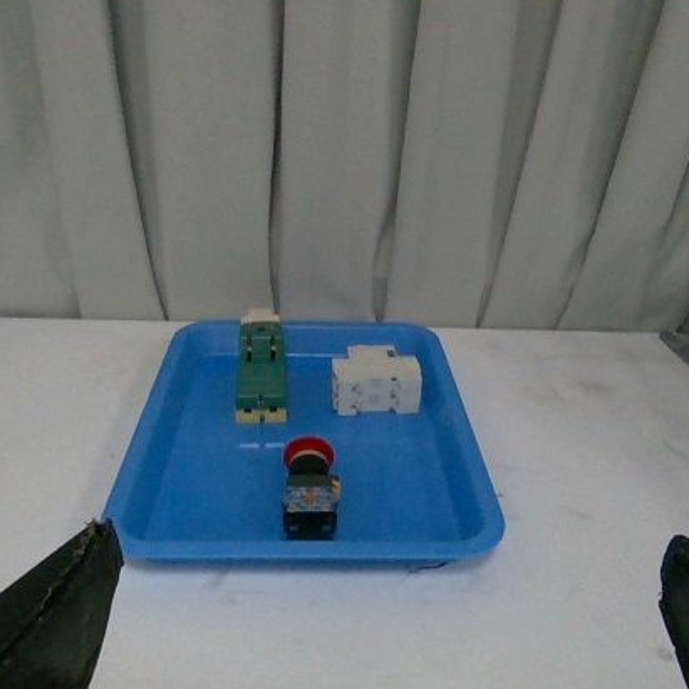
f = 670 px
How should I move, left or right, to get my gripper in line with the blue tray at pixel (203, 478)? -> Left.
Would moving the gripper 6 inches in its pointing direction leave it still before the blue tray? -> Yes.
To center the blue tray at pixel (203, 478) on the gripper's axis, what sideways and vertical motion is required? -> Left: 3.9 inches / down: 9.9 inches.
